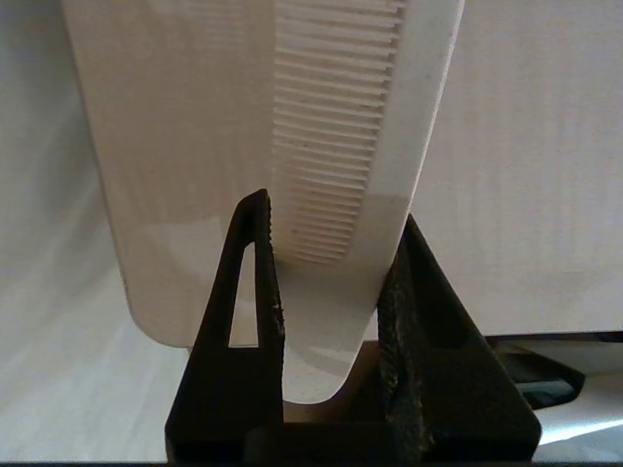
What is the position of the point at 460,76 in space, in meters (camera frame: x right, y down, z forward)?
(0.048, -0.050, 0.144)

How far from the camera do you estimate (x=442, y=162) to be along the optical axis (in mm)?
155

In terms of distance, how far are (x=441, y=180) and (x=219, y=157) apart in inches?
3.09

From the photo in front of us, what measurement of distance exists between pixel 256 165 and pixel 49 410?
14.4cm

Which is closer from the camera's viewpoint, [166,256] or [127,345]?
[166,256]

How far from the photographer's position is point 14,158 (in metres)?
0.156

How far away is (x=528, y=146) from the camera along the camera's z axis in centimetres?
15.2

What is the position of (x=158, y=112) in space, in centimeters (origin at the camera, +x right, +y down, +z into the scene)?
(-5.2, -4.1, 14.8)

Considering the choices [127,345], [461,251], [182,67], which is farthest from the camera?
[127,345]

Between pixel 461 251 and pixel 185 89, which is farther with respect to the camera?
pixel 461 251

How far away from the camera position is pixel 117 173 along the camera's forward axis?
156mm

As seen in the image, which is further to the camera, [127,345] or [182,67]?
[127,345]

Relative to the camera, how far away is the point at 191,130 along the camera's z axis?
0.150 m

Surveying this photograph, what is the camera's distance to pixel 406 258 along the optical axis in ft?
0.323

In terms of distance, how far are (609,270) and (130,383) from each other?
0.250 meters

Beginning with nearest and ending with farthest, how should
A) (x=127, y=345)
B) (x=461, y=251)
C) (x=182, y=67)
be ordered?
(x=182, y=67), (x=461, y=251), (x=127, y=345)

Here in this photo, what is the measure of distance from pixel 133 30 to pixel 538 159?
0.141m

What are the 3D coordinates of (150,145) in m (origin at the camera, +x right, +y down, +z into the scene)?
(-0.056, -0.031, 0.152)

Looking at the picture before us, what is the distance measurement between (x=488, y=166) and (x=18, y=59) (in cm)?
16.9

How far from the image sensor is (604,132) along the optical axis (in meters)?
0.150

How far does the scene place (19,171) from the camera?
15.9cm

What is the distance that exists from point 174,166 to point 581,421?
0.596 m

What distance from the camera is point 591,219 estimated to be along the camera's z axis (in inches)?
6.44
